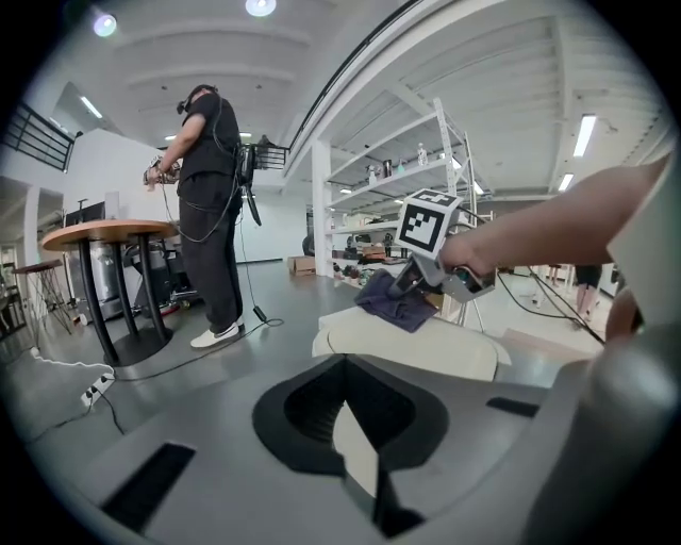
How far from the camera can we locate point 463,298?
0.210 meters

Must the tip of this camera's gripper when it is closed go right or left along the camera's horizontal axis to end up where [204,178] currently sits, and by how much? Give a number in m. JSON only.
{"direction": "left", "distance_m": 0.680}

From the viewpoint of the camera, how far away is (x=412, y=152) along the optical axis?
1.450 metres

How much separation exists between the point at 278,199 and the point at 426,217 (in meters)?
6.083

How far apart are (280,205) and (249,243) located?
1689 millimetres

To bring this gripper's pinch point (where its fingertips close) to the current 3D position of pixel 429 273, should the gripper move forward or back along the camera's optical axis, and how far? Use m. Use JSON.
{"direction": "forward", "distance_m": 0.093}

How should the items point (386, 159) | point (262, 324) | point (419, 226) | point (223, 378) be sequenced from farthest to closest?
point (386, 159)
point (262, 324)
point (223, 378)
point (419, 226)

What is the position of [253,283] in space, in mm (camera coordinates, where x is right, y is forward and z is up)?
(-1365, 2282, -142)

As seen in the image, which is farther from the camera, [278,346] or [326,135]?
[326,135]

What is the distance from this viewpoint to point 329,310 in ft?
4.403

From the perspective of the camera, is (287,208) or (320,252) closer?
(320,252)

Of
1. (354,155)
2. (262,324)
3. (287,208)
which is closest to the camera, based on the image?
(262,324)

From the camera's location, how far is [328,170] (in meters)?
2.429

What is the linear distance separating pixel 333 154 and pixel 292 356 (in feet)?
11.805

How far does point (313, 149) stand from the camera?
7.767 ft

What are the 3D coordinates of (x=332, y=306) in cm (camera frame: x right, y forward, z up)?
(-9.2, 144.0, -28.8)

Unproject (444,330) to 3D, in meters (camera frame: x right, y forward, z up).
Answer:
(0.171, 0.237, -0.095)

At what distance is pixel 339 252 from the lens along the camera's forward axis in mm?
2371

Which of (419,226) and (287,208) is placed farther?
(287,208)

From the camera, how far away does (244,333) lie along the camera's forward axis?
37.15 inches

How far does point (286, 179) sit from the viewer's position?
4.055 m

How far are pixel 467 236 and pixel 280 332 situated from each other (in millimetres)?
1089

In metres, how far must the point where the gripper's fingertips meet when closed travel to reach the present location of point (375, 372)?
0.028

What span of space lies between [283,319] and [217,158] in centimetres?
112.1

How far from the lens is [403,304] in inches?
11.16

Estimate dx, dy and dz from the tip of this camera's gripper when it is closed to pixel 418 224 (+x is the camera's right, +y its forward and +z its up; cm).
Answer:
(8.9, 8.0, 11.8)

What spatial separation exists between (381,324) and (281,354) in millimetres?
723
